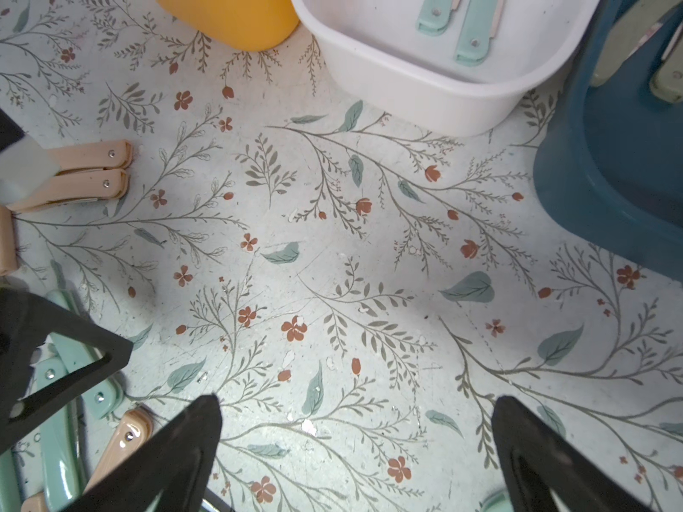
**Question:** Let me check the distance from the table at (349,265) to the spot at pixel (652,432). Roughly is fine.
**Answer:** ~20 centimetres

**Question:** Can you tell how far the table at (349,265) is from the camera? Roughly is fine.
**Answer:** ~20 centimetres

**Question:** Length of the straight line joining the spot at pixel (239,347) and the spot at pixel (626,382)? Roughly is fine.
**Answer:** ~25 centimetres

**Question:** Which has the larger depth value, the spot at pixel (111,301) or the spot at pixel (16,85)?
**Answer:** the spot at pixel (16,85)

**Question:** The spot at pixel (579,30) — depth? Roughly is fine.
**Answer:** ~13 centimetres

